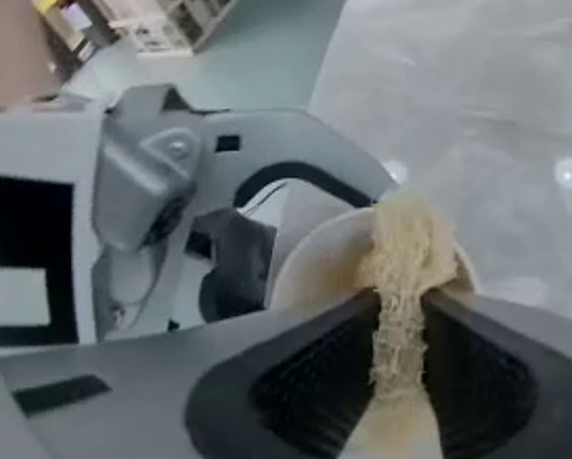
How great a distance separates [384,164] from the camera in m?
0.234

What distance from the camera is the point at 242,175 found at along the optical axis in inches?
5.17

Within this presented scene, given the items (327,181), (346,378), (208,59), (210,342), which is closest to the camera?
(210,342)

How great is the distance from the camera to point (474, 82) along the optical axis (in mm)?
216

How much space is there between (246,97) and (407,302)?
141.9cm

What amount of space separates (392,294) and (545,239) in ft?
0.467

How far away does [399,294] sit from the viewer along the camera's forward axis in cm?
10.6

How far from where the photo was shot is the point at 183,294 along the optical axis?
0.142 meters

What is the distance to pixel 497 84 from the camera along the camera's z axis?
20.6 cm

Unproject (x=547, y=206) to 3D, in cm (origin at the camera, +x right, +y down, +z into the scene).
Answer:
(17.3, -0.5, 16.8)

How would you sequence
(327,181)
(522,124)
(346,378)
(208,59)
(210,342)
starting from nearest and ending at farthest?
(210,342), (346,378), (327,181), (522,124), (208,59)

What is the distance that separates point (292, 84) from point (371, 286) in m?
1.336

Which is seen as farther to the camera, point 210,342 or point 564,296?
point 564,296

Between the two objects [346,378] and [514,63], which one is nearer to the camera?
[346,378]

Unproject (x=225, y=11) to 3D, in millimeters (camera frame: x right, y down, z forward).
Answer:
(-458, -1260, 1700)

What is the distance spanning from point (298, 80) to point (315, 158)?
1.297 m

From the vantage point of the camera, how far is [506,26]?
21.5 cm

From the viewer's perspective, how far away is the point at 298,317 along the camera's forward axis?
0.097 m

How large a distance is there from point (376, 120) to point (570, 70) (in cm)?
19.0

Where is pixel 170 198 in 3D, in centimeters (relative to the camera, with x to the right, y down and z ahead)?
(-3.6, -0.8, 10.3)

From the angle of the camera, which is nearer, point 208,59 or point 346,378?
point 346,378

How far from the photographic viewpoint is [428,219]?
0.337 feet

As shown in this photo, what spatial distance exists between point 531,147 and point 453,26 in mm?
163
